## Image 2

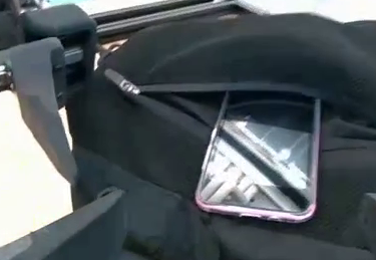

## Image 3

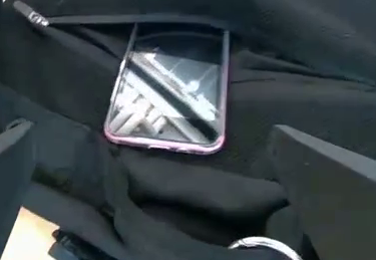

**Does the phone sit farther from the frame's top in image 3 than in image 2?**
no

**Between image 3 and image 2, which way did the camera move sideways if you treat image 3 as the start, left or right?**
left

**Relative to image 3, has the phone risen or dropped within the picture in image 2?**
dropped

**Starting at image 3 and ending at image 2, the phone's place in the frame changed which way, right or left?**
right

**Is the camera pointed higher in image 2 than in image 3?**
yes

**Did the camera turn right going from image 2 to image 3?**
yes

